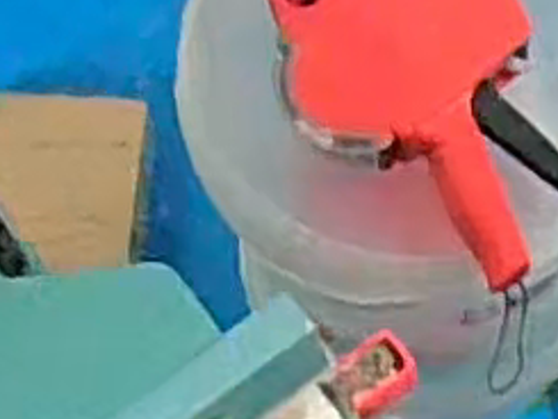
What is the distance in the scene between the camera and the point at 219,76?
763 mm

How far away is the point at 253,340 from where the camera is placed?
46.8cm

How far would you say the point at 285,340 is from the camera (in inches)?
18.41

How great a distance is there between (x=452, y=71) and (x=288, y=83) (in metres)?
0.083

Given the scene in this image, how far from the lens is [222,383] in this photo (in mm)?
466

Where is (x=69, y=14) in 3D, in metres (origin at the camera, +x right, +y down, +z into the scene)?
(-0.190, -0.180, 1.362)

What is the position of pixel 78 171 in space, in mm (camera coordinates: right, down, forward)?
(-165, -31, 1234)

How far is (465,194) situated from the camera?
0.707m

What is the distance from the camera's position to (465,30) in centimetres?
72.5

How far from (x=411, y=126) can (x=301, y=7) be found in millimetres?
83

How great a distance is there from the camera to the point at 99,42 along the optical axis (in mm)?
1378

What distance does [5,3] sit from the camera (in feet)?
4.379

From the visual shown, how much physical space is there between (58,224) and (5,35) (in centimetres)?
20.9

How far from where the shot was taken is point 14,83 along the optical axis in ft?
4.416

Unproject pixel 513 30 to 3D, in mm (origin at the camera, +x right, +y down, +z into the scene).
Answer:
(120, -92, 725)
